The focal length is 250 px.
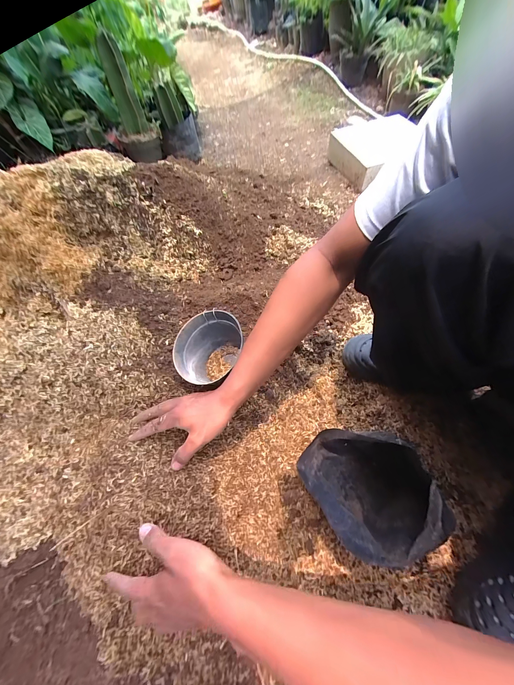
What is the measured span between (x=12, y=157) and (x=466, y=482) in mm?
1871

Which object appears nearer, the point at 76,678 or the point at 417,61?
the point at 76,678

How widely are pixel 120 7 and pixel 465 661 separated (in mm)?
2015

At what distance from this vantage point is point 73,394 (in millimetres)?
415

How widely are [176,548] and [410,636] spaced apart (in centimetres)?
22.0

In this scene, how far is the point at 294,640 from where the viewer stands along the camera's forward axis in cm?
19.6

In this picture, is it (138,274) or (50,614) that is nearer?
(50,614)

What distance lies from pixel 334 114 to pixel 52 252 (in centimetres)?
168.2

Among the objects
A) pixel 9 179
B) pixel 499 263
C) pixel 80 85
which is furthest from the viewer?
pixel 80 85

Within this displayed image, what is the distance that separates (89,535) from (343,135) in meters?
1.390

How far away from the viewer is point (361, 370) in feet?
1.775

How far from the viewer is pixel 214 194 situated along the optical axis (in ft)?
2.030

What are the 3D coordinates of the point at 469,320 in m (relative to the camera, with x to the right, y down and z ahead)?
(0.174, -0.018, 0.204)

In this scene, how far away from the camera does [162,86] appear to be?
1105mm

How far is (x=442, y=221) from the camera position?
180mm

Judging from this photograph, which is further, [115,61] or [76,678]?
[115,61]

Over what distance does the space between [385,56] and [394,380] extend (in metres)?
1.914

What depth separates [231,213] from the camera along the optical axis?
61.4 cm

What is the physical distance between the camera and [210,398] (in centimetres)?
38.3

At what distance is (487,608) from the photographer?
33.6cm

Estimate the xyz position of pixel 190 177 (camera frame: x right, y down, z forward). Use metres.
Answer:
(-0.164, -0.406, 0.617)

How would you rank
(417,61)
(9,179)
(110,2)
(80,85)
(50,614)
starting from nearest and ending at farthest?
(50,614)
(9,179)
(110,2)
(80,85)
(417,61)

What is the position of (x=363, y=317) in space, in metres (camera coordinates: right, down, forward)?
(0.270, -0.063, 0.635)
